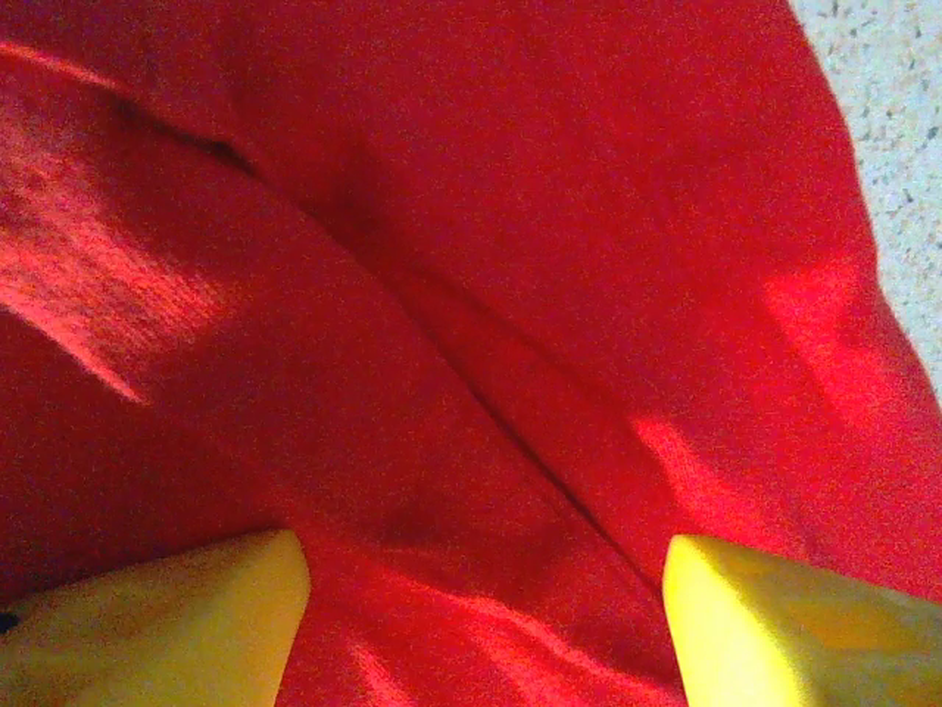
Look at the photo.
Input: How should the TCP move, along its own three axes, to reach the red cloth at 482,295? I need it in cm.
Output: Shift 0.0 centimeters right, 3.6 centimeters up and 2.6 centimeters forward.
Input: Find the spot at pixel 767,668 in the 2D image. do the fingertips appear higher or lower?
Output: The fingertips are higher in the 2D image.
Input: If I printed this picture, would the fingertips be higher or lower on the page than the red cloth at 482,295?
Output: The fingertips are lower in the picture.
